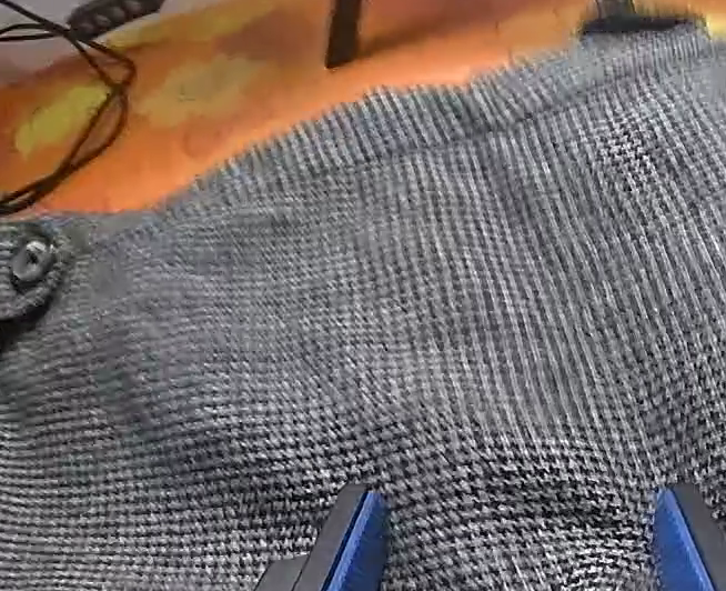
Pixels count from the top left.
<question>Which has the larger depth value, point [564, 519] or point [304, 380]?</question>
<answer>Point [304, 380].</answer>
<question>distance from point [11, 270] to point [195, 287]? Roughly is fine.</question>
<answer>0.06m.</answer>
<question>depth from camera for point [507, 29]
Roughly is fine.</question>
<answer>0.28m.</answer>
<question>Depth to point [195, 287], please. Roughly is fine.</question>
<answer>0.16m.</answer>
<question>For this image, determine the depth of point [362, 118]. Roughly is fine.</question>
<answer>0.19m.</answer>
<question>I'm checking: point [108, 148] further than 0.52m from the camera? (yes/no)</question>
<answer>No.</answer>
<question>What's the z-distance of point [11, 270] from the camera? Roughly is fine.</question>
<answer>0.18m.</answer>
